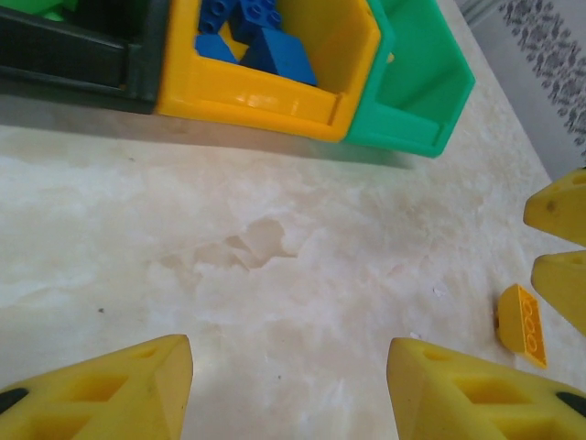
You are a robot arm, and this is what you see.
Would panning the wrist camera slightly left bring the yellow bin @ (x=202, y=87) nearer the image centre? yes
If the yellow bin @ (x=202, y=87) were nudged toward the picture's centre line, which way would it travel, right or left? right
